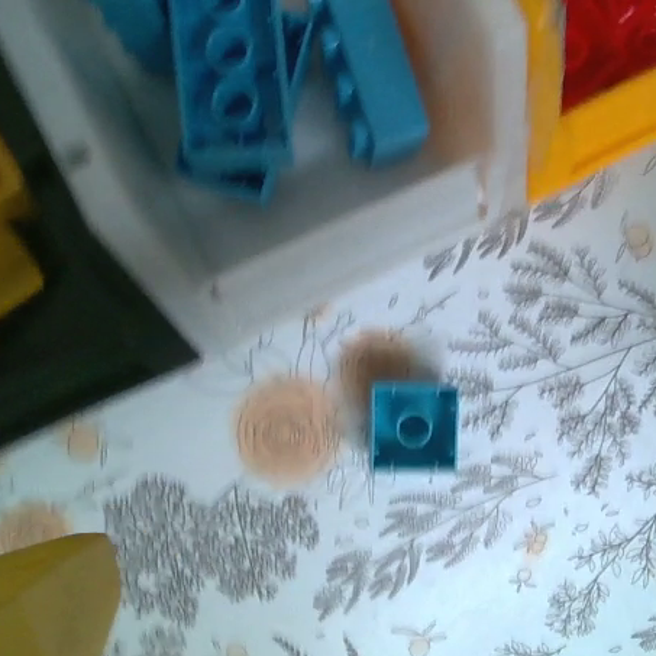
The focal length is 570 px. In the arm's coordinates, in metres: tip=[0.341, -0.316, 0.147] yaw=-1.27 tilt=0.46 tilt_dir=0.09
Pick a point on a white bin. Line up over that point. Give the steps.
White bin: at (348, 238)
Going straight down, the gripper lands at: (354, 434)
Error right in the image ≈ -0.003 m
Error up in the image ≈ 0.069 m
Image right, in the arm's axes = (cos(yaw), sin(yaw)) = (cos(-1.27), sin(-1.27)) = (0.296, -0.955)
Image up, in the arm's axes = (-sin(yaw), cos(yaw)) = (0.955, 0.296)
Move = error right × image right + error up × image up = -0.003 × (0.296, -0.955) + 0.069 × (0.955, 0.296) = (0.065, 0.023) m
Goal = tip + move = (0.341, -0.316) + (0.065, 0.023) = (0.406, -0.293) m
Length of the move = √(0.065² + 0.023²) = 0.069 m
Lined up already (within 0.02 m)? 0.069 ≥ 0.02, so no
